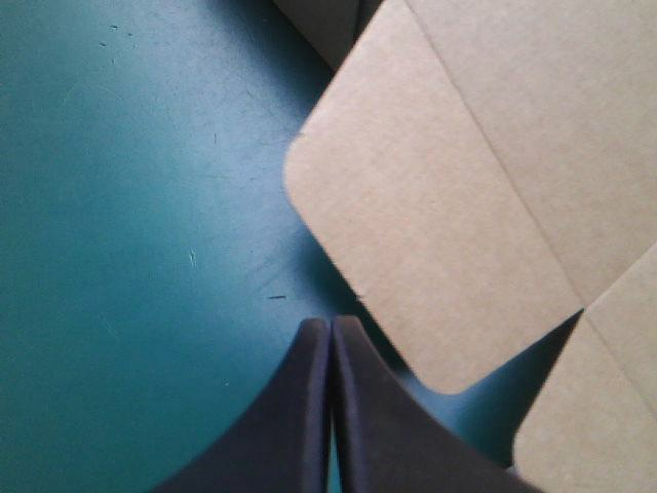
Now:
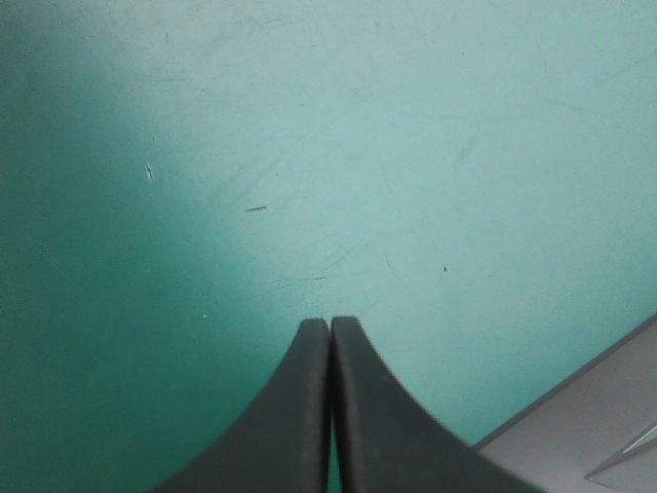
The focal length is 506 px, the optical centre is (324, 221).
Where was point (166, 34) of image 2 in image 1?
[215, 135]
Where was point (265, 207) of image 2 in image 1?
[284, 297]
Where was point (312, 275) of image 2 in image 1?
hidden
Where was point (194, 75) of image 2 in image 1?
[235, 174]
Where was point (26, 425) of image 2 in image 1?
[80, 461]
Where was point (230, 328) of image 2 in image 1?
[247, 396]
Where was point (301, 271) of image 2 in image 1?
hidden
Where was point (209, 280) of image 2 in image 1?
[234, 354]
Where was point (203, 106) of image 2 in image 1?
[241, 202]
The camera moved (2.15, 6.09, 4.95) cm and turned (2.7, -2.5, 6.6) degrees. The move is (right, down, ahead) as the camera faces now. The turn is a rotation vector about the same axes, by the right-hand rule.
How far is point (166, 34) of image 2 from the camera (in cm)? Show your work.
In image 1: (215, 135)
Lens distortion: small
Corrected for the turn = (215, 135) rotated by (-2.7, 2.5, -6.6) degrees = (231, 172)
Shift in y = 172 - 34 = 138 px
Pixels from centre = 172 - 221 = -49 px
Depth = (focal length * move down - pixels from centre * move ahead) / shift = (506 * 6.09 - (-49) * 4.95) / 138 = (3081.54 - (-242.55)) / 138 = 3324.09 / 138 = 24.1 cm
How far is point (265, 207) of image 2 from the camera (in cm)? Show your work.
In image 1: (284, 297)
Lens distortion: small
Corrected for the turn = (284, 297) rotated by (-2.7, 2.5, -6.6) degrees = (316, 324)
Shift in y = 324 - 207 = 117 px
Pixels from centre = 324 - 221 = 103 px
Depth = (focal length * move down - pixels from centre * move ahead) / shift = (506 * 6.09 - 103 * 4.95) / 117 = (3081.54 - 509.85) / 117 = 2571.69 / 117 = 22.0 cm
